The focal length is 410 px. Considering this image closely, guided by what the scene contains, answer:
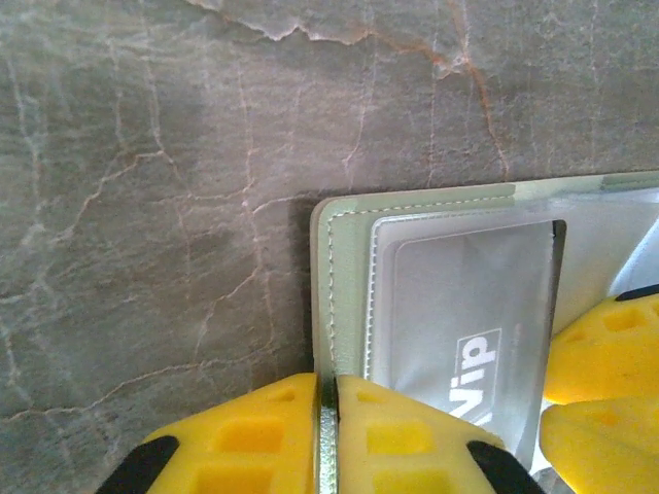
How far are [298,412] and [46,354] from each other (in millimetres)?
46

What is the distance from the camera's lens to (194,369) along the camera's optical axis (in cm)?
8.4

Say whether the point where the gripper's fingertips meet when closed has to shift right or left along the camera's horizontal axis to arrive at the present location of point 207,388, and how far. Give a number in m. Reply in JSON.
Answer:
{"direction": "left", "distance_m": 0.026}

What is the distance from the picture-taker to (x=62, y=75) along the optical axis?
2.49 inches

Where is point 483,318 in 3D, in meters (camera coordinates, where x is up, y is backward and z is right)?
(-0.019, -0.109, 0.043)

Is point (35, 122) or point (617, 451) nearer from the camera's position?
point (35, 122)

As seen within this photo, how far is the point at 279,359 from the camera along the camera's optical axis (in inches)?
3.65

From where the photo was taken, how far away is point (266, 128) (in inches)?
3.11

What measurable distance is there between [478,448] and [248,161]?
0.063 meters

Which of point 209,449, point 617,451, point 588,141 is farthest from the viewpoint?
point 588,141

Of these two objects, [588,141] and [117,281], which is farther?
[588,141]

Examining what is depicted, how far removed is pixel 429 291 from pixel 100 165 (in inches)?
3.01

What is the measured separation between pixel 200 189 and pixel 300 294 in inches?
1.25

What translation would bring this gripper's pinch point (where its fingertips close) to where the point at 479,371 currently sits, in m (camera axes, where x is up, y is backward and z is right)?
(0.000, -0.019, 0.042)

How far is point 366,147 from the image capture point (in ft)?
0.294

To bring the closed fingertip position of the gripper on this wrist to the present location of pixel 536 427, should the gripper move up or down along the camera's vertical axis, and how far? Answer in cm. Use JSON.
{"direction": "down", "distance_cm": 2.4}

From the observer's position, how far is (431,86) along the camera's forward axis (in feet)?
0.307

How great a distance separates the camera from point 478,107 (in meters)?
0.101

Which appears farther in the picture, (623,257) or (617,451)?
(623,257)

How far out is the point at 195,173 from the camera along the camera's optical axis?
7.5cm

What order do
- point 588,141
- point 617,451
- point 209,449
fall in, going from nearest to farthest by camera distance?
point 209,449, point 617,451, point 588,141

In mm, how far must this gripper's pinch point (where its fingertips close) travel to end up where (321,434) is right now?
12

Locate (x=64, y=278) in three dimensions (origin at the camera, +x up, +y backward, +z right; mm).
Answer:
(-5, -70, -45)

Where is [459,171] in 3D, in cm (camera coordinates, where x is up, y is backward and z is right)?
(2.0, -10.3, 3.5)

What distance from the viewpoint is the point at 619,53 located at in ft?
0.391

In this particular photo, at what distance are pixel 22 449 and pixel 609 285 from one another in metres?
0.163

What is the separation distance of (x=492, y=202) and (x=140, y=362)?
0.301 ft
